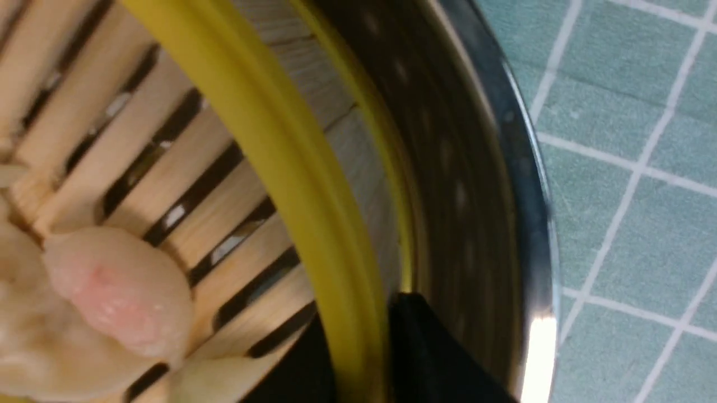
sensor-to-point (x=664, y=101) distance (mm) ... 154
direct distance point (x=634, y=340)–point (x=625, y=20) (mm) ... 106
distance from point (x=598, y=200) to point (x=637, y=265) (mm) ... 27
nearer to lens (point (x=634, y=340) / point (x=625, y=20)) ... point (x=625, y=20)
estimated 3D distance, point (x=664, y=101) to point (x=533, y=121) (mm) ... 38
lens-to-point (x=684, y=102) distance (mm) ... 153
depth of point (x=598, y=200) (mm) ... 164
point (x=533, y=121) depth value (mm) ... 159
